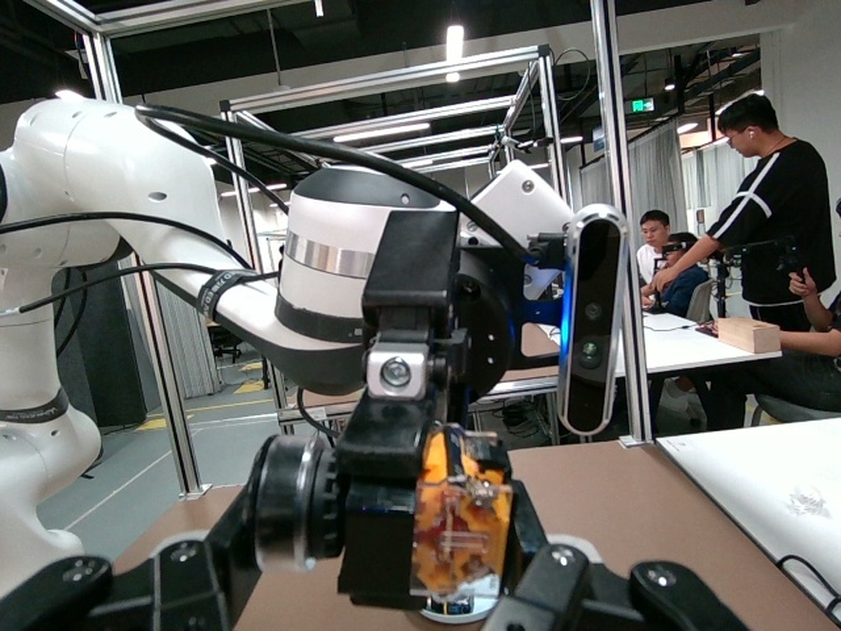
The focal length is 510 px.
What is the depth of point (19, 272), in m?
0.521
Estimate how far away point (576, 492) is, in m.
1.057
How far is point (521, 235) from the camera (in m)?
0.265
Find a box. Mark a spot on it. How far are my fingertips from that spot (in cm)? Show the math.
Where the fingertips would meet: at (390, 502), depth: about 16.4 cm
Box: at (754, 335), depth: about 190.6 cm
Ahead = object depth - fingertip depth = 190.6 - 16.4 = 174.2 cm
Right of the fingertips: about 126.3 cm
Down from the fingertips: about 0.9 cm
Distance = sqrt(ahead^2 + right^2 + down^2) = sqrt(174.2^2 + 126.3^2 + 0.9^2) = 215.2 cm
